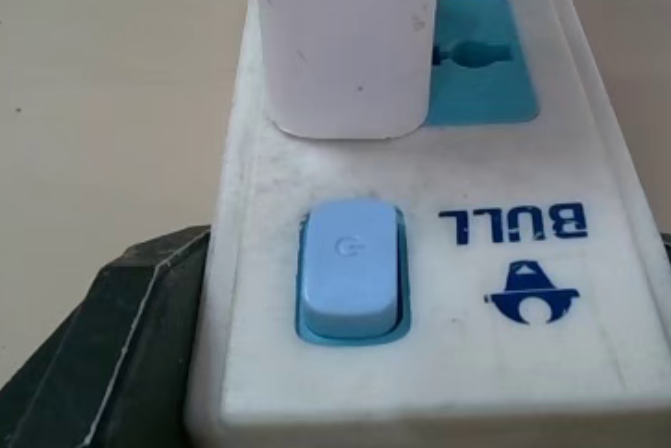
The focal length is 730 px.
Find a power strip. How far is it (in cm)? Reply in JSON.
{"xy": [542, 369], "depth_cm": 7.5}
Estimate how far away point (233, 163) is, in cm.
9.8
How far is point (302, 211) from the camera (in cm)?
9.0
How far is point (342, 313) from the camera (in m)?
0.08
